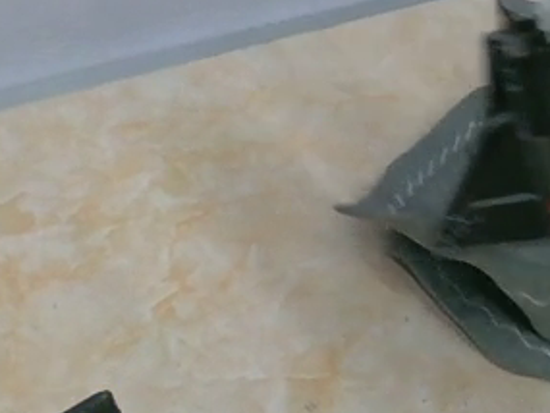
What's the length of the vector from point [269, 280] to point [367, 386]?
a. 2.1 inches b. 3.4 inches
b
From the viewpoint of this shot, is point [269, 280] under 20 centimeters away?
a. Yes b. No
b
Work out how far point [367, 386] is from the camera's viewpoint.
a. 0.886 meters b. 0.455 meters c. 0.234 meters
b
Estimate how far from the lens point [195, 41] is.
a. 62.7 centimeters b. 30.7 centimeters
a
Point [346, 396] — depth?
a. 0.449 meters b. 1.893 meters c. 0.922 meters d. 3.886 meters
a
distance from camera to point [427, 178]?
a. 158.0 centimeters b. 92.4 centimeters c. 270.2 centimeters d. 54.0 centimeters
d
